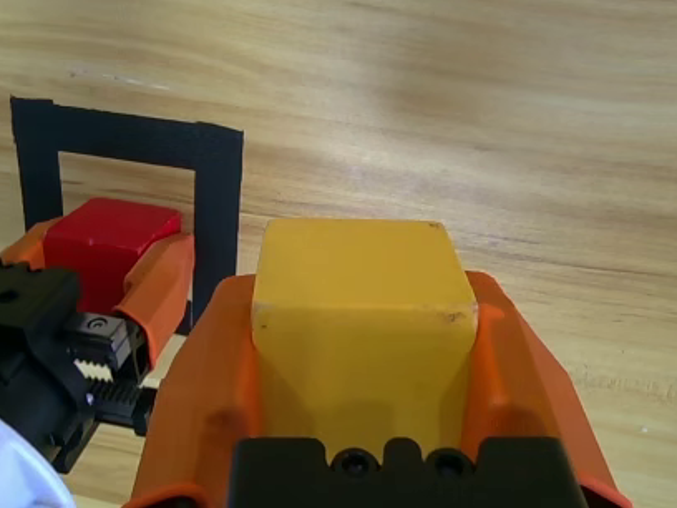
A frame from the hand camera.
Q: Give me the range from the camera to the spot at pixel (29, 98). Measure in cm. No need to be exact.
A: about 27 cm
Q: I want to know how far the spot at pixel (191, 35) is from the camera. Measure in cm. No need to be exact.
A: about 25 cm
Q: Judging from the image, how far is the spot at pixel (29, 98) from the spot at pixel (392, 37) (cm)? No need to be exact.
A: about 15 cm
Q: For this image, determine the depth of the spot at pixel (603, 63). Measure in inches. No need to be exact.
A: about 9 in
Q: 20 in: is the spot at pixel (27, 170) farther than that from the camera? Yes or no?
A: no
